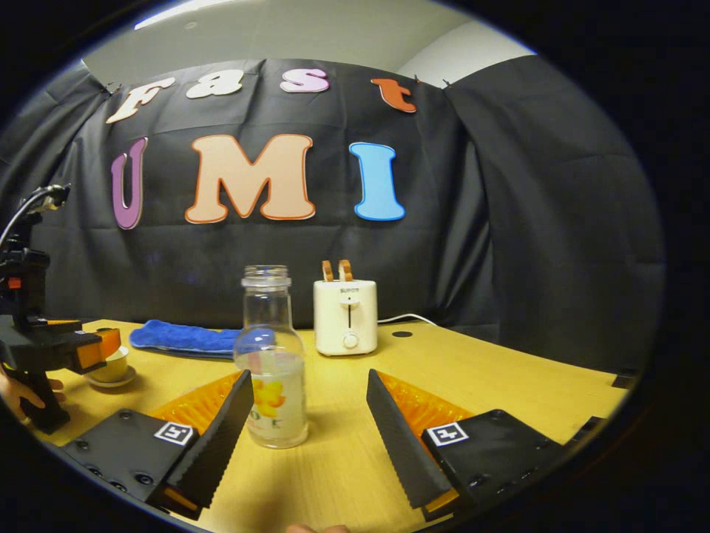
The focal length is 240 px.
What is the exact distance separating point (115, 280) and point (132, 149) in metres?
0.527

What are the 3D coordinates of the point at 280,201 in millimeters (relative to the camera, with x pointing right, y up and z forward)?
(-218, 224, 661)

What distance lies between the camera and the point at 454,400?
0.274 metres

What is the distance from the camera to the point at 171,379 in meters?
0.268

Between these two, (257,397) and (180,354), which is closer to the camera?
(257,397)

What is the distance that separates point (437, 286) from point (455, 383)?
19.35 inches

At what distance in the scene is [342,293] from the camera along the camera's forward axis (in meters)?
0.474

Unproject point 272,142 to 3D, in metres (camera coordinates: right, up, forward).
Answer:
(-0.253, 0.474, 0.651)

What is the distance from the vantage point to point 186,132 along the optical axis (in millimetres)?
548

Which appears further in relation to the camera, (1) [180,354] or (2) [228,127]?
(2) [228,127]

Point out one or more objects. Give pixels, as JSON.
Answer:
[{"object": "teacup", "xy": [112, 364]}, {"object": "water bottle", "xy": [273, 363]}]

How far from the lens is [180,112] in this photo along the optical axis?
525 millimetres

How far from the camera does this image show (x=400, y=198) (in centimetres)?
77.4

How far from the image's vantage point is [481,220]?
77.7 cm

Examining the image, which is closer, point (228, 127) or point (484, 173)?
point (228, 127)

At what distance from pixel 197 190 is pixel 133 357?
0.575 m

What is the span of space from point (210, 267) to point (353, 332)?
471 mm

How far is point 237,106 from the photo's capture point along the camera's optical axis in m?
0.610
